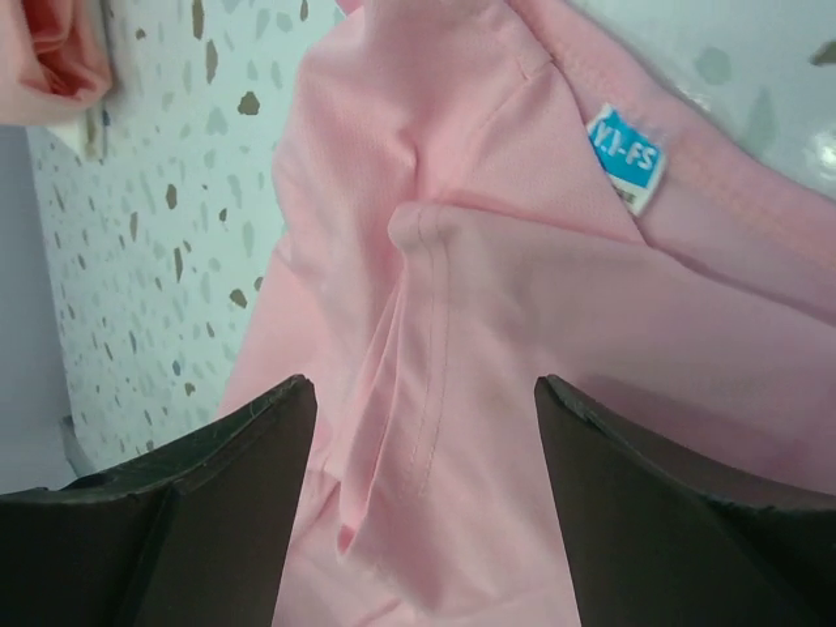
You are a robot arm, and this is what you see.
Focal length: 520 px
Q: To tow the label seen at x=631, y=160 further from the centre of the photo, which side of it should the rope be tied to, right or left?
(A) left
(B) right
A: B
Q: The label seen at x=631, y=160 gets reached by a sideways scan starting at the image centre if the scan goes which way, left or right?
(A) right
(B) left
A: A
